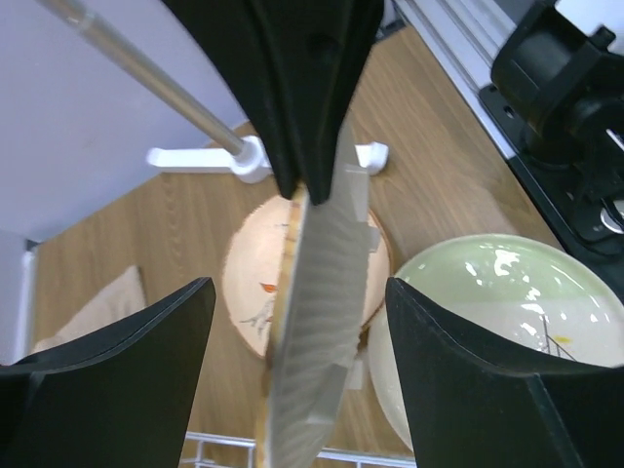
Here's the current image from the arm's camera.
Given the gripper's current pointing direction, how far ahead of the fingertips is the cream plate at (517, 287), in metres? The remaining forward travel before the fingers are even with the cream plate at (517, 287) is 0.100 m.
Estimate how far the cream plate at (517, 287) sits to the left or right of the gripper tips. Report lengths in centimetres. The side-to-side move that centers the gripper on the cream plate at (517, 287) is 18.5 cm right.
